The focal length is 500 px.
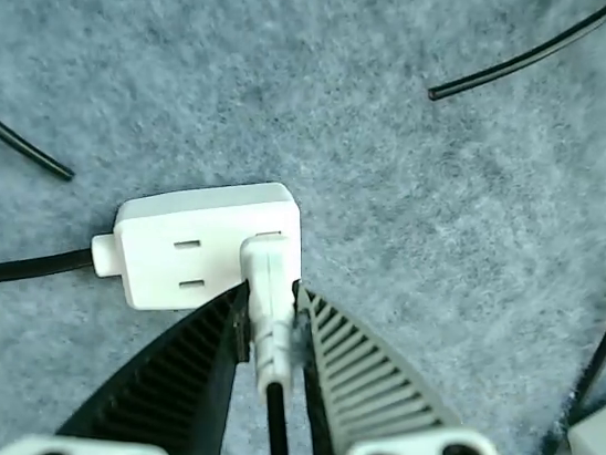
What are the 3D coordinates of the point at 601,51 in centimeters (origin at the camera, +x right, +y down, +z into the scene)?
(9.6, -5.7, 16.5)

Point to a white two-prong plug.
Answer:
(268,285)

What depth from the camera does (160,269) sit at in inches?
5.94

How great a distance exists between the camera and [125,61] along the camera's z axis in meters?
0.140

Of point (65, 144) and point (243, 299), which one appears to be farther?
point (65, 144)

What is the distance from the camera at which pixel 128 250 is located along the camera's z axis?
0.480 ft

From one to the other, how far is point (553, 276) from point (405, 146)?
0.269 feet

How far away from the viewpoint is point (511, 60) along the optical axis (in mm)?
159

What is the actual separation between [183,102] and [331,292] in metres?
0.083

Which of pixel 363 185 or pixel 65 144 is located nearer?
pixel 65 144

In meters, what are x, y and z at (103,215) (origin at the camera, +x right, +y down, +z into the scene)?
(-0.062, -0.004, 0.153)

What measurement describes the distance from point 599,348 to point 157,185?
0.190 metres

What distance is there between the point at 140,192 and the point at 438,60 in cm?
10.1

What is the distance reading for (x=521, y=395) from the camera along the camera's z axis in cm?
21.5

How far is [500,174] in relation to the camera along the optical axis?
0.574ft

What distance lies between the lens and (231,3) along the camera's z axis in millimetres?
140

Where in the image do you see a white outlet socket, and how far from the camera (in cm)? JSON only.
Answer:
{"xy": [197, 246], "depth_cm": 15.1}

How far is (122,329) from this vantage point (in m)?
0.167

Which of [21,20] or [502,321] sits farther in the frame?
[502,321]
